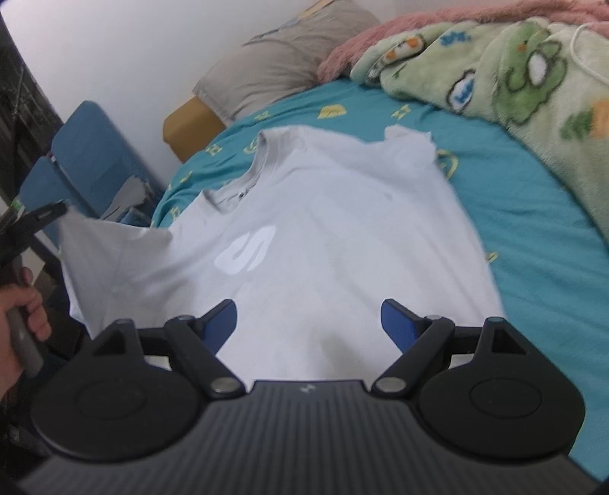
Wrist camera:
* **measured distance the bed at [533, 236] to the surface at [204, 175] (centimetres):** 67.9
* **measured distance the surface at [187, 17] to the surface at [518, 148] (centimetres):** 122.0
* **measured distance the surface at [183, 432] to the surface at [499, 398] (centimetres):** 6.5
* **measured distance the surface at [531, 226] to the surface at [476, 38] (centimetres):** 39.3
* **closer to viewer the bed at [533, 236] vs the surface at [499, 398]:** surface at [499, 398]
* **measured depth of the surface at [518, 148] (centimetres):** 28.8
